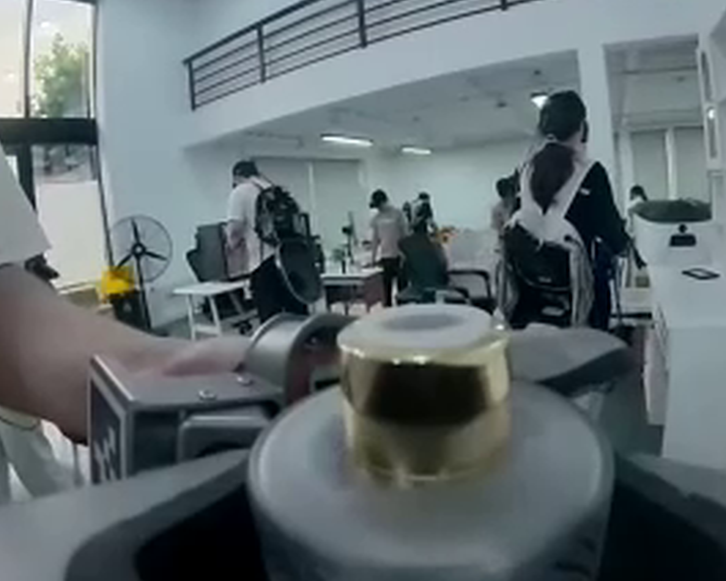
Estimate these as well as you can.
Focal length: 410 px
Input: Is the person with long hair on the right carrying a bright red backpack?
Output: No, it's black and white.
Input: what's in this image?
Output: A close-up of a grey device with a shiny gold cylindrical part and someone's arm beside it, in a bright white room where several people stand around tables, some wearing backpacks.
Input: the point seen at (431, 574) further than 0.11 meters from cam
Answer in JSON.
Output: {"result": false}
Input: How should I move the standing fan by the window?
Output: Switch it off first, then move it by its stand and keep fingers clear of the blades.
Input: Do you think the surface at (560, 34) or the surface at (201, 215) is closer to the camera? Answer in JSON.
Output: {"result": "surface at (560, 34)"}
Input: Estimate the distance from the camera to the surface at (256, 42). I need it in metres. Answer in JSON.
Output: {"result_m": 4.64}
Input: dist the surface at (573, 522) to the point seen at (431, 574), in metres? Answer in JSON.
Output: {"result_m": 0.03}
